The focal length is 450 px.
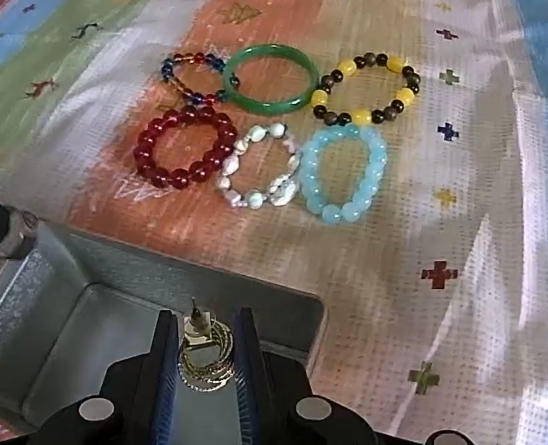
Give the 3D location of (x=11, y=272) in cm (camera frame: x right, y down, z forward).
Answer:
(-11.8, 2.3, 17.5)

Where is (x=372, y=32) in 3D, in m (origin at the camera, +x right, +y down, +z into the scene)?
(0.089, -0.163, 0.354)

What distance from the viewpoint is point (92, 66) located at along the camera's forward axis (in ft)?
1.145

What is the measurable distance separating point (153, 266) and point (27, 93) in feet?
0.866

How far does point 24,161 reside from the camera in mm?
291

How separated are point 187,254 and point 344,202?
0.098m

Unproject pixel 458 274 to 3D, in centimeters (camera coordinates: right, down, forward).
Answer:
(10.1, 2.8, 22.8)

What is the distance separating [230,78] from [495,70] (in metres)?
0.220

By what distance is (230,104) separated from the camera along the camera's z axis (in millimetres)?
318

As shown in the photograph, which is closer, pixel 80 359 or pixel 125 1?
pixel 80 359

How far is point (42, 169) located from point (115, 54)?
13.7 cm

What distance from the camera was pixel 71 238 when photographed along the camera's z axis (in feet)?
0.611

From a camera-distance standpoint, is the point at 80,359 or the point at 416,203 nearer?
the point at 80,359

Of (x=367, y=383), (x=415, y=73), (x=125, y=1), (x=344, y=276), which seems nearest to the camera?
(x=367, y=383)

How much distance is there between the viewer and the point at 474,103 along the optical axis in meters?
0.303

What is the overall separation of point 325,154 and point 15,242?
0.658 feet

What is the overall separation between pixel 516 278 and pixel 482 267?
23 millimetres

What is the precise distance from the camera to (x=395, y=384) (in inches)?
7.81

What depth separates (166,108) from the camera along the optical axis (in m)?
0.319

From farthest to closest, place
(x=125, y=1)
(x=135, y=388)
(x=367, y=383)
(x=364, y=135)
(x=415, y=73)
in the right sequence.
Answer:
(x=125, y=1)
(x=415, y=73)
(x=364, y=135)
(x=367, y=383)
(x=135, y=388)

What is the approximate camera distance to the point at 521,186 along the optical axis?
0.844 ft

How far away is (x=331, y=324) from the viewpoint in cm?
22.3
